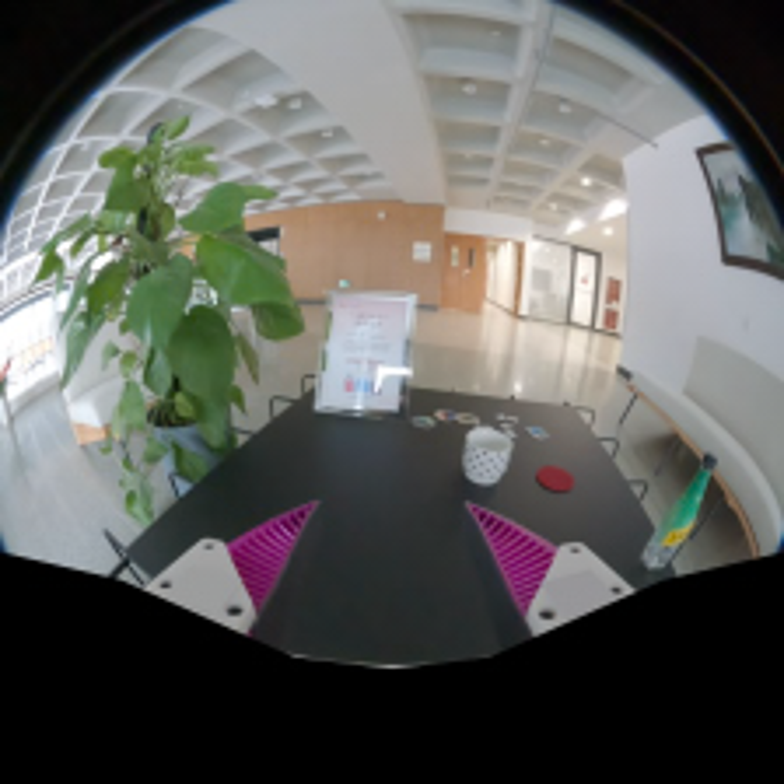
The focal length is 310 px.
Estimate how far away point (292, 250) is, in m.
7.600
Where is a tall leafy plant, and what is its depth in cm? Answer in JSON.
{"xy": [169, 281], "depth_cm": 42.2}
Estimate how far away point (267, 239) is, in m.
7.518
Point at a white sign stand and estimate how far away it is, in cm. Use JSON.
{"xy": [365, 348], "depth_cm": 79.9}
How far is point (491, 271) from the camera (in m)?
7.256
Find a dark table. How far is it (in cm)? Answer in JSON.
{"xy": [369, 509], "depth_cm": 47.8}
